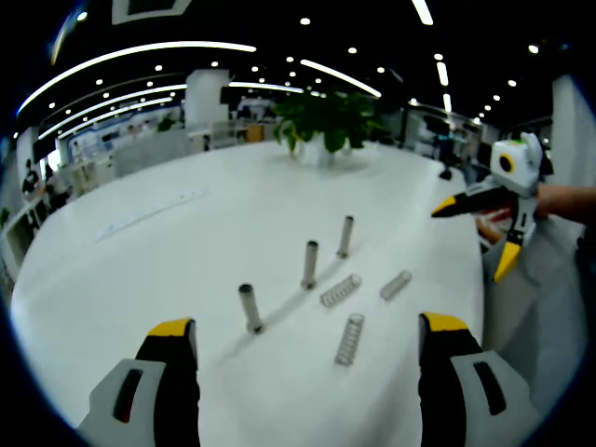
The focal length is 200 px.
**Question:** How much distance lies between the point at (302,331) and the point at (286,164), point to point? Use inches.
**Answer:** About 23.7 inches apart.

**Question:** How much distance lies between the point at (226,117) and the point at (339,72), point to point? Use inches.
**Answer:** About 131.5 inches apart.

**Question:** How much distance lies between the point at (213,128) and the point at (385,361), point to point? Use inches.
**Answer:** About 122.1 inches apart.

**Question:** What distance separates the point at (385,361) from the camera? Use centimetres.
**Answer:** Approximately 13.6 centimetres.

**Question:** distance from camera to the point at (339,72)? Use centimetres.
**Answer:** Roughly 418.5 centimetres.

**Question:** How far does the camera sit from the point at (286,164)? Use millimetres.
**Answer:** Its depth is about 671 millimetres.

